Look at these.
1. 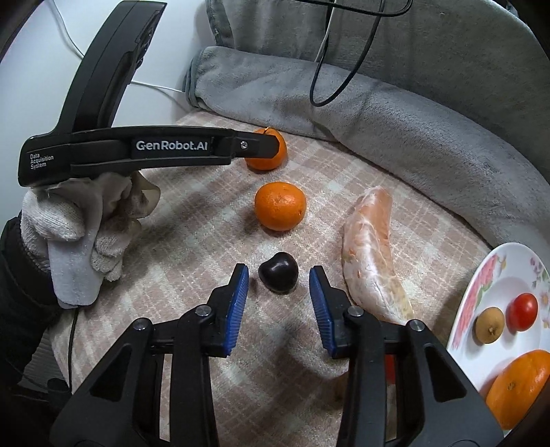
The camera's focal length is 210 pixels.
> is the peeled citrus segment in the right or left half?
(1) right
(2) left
(1)
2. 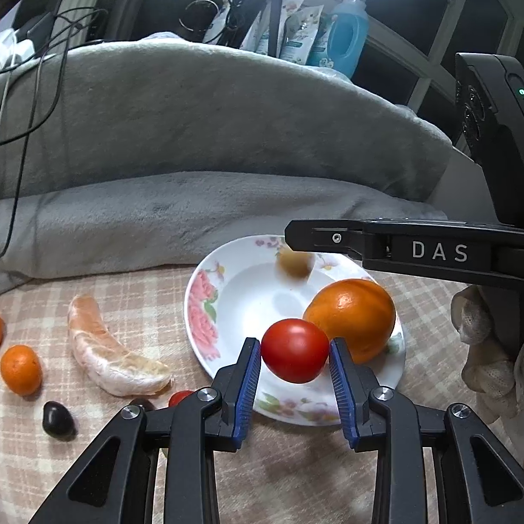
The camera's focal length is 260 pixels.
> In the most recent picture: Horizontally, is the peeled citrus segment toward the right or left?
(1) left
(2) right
(1)
